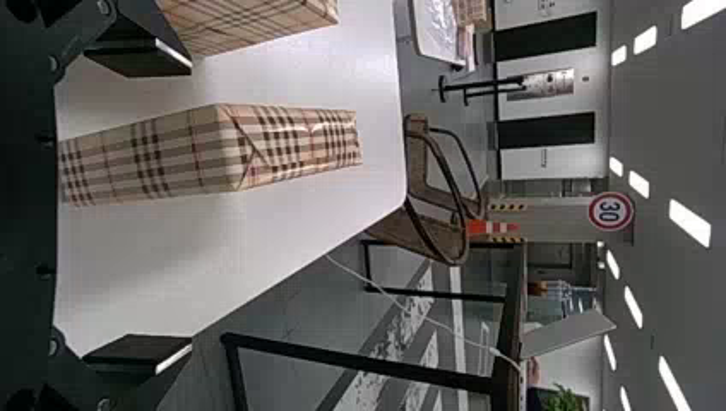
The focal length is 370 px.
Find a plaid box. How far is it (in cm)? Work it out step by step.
Position in the image: (223, 148)
Opposite edges: (204, 106), (213, 193)
Size in the image = √((213 - 204)² + (193 - 106)²) = 87 px
Real size ≈ 3.0 cm
Distance = focal length · real size / size in the image = 370 · 3.0 / 87 = 12.8 cm
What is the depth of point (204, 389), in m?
1.179
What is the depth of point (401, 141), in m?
0.599
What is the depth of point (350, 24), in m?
0.448
